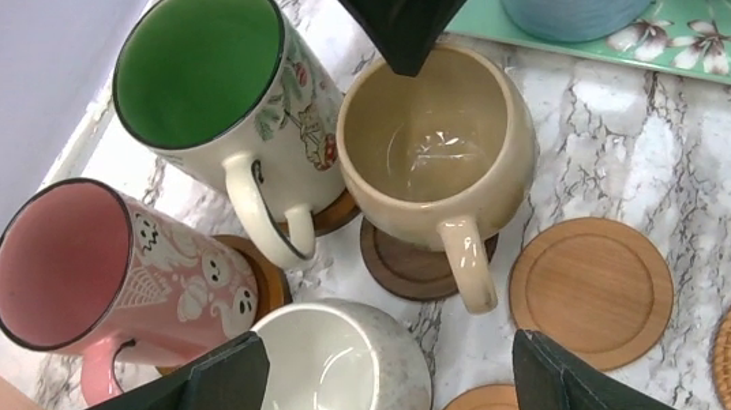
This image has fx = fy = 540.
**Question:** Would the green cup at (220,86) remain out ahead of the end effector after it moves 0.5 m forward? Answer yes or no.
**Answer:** no

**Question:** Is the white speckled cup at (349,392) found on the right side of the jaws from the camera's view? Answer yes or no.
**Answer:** no

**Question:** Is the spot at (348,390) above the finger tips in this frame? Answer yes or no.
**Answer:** No.

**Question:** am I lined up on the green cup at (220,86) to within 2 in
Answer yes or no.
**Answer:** no

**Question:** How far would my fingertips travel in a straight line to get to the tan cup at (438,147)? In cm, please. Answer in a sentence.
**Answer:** The distance separating the tan cup at (438,147) from the fingertips is 17.8 cm.

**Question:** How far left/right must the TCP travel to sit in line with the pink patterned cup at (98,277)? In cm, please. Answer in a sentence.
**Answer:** The side-to-side move that centers the gripper on the pink patterned cup at (98,277) is 16.9 cm left.

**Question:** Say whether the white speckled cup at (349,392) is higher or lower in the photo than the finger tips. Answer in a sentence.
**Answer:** In the photo, the white speckled cup at (349,392) appears lower than the finger tips.

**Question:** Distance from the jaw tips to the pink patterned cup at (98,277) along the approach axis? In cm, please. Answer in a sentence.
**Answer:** The fingertips would come level with the pink patterned cup at (98,277) after a forward move of 11.2 cm.

